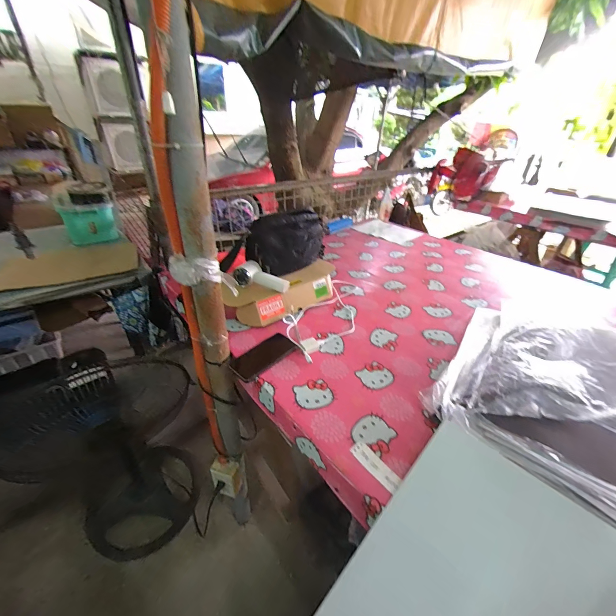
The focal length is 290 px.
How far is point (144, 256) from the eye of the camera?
1449 mm

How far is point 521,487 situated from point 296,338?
0.518m

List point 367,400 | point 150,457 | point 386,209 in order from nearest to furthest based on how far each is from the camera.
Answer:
point 367,400, point 150,457, point 386,209

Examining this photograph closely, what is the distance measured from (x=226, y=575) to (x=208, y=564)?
74 mm

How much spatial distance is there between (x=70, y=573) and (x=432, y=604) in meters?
1.256

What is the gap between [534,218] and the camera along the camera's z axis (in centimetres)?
185.1

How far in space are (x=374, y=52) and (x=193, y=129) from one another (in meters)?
1.498

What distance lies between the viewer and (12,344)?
1.464 m

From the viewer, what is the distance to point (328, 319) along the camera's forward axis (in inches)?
33.86

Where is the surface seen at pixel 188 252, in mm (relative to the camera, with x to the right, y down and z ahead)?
(-226, -105, 556)

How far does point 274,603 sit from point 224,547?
245mm

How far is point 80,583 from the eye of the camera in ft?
3.225

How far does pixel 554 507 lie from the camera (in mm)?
395

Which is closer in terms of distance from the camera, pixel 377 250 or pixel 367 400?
pixel 367 400

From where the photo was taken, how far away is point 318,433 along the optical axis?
55.2 cm

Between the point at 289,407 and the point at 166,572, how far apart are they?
95.1 centimetres

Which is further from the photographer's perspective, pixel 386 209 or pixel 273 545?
pixel 386 209

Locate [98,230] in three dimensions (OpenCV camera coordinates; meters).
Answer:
(-1.088, -0.403, 1.534)

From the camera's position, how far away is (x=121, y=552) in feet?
3.459

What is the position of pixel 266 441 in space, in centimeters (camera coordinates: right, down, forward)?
(-16.0, 51.3, 113.2)

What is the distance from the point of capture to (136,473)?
46.79 inches

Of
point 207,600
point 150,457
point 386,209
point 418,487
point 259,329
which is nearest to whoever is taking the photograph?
point 418,487

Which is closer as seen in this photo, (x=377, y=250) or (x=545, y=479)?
(x=545, y=479)
